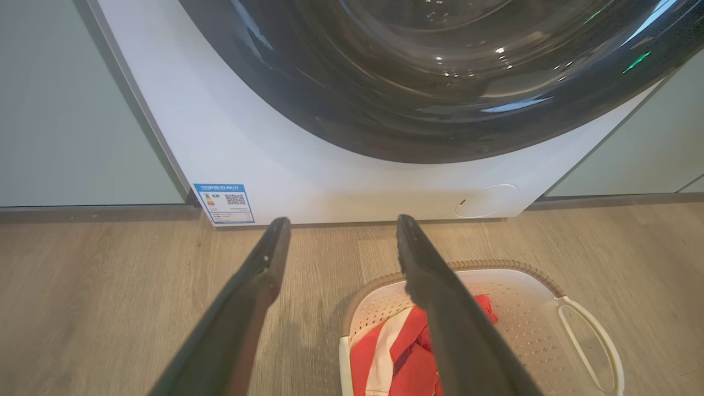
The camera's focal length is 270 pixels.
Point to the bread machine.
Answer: not found
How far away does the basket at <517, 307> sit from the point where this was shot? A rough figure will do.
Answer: 38 centimeters
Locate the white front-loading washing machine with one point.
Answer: <308, 154>
